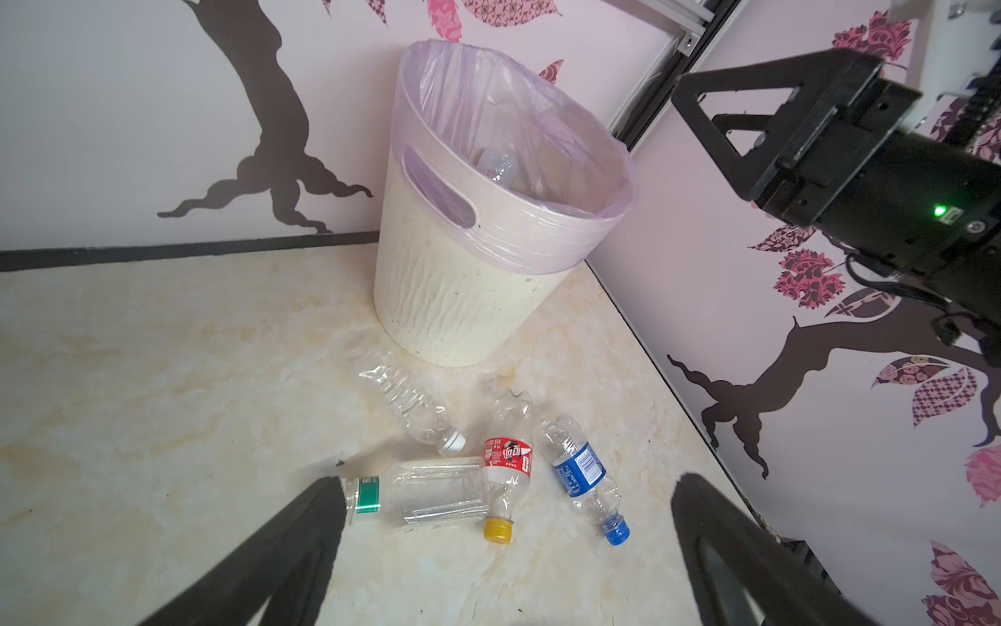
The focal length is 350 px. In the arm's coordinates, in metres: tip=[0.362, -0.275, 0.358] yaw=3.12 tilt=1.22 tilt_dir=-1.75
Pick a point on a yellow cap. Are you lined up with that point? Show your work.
Yellow cap: pixel (498, 527)
Spot straight below the gripper: (358, 592)
Gap right in the picture: about 0.127 m
Gap up in the picture: about 0.050 m
Picture right, in the arm's axes = (cos(yaw), sin(yaw)) = (cos(3.12), sin(3.12)) = (-1.000, 0.022)
Picture up, in the arm's axes = (-sin(yaw), cos(yaw)) = (-0.022, -1.000)
Move = gap right * picture right + gap up * picture up = 0.127 * (-1.000, 0.022) + 0.050 * (-0.022, -1.000) = (-0.128, -0.047) m
Goal = tip + move = (0.362, -0.275) + (-0.128, -0.047) = (0.234, -0.322) m
Length of the move = sqrt((-0.128)^2 + (-0.047)^2) = 0.136 m
Lined up (within 0.02 m)? 0.136 >= 0.02, so no
